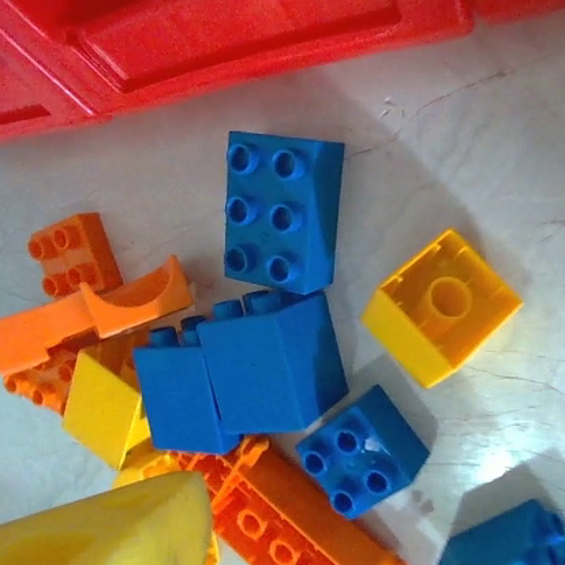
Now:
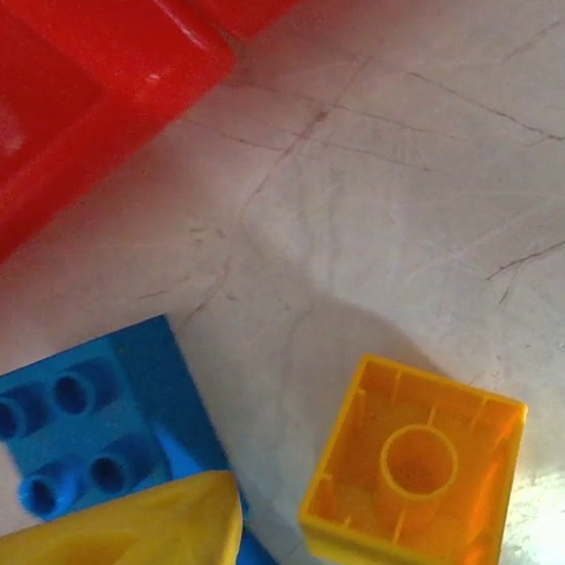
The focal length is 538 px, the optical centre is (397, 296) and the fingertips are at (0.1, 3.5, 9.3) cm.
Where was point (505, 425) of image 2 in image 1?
[506, 307]
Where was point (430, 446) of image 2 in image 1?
[459, 295]
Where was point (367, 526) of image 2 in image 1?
[403, 316]
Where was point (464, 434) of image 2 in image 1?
[482, 300]
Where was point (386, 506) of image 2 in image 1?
[421, 311]
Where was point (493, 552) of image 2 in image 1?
[464, 359]
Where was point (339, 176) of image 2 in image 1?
[490, 117]
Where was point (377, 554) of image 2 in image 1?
[406, 331]
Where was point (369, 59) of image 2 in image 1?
[549, 55]
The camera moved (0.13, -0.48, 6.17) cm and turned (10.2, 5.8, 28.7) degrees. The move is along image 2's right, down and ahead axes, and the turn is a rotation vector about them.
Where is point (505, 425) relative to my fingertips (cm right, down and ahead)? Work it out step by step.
In image 1: (506, 307)
Lens distortion: small
With the camera's turn undone = (506, 307) rotated by (-10.2, -5.8, -28.7) degrees = (469, 359)
Shift in y = 359 - 425 = -66 px
Pixels from centre = 359 - 296 = 63 px
Depth = (focal length * move down - pixels from centre * move ahead) / shift = (538 * (-0.48) - 63 * 6.17) / (-66) = (-258.24 - 388.71) / (-66) = -646.95 / (-66) = 9.8 cm
Right of the camera = (x - centre x) * depth / focal length = (505 - 397) * 9.8 / 538 = 2.0 cm
Down from the camera = (y - centre y) * depth / focal length = (425 - 296) * 9.8 / 538 = 2.3 cm
Offset = (right, down, depth) - fingertips = (2.0, 2.3, 9.8) - (0.1, 3.5, 9.3) = (1.9, -1.2, 0.5) cm
Would the fingertips close on that exact spot? maybe
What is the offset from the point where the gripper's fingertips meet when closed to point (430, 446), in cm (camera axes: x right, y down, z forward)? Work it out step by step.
In image 1: (459, 295)
Lens distortion: small
With the camera's turn undone = (459, 295) rotated by (-10.2, -5.8, -28.7) degrees = (422, 371)
Shift in y = 371 - 446 = -75 px
Pixels from centre = 371 - 296 = 75 px
Depth = (focal length * move down - pixels from centre * move ahead) / shift = (538 * (-0.48) - 75 * 6.17) / (-75) = (-258.24 - 462.75) / (-75) = -720.99 / (-75) = 9.6 cm
Right of the camera = (x - centre x) * depth / focal length = (430 - 397) * 9.6 / 538 = 0.6 cm
Down from the camera = (y - centre y) * depth / focal length = (446 - 296) * 9.6 / 538 = 2.7 cm
Offset = (right, down, depth) - fingertips = (0.6, 2.7, 9.6) - (0.1, 3.5, 9.3) = (0.5, -0.8, 0.3) cm
Would the fingertips close on that exact spot? maybe
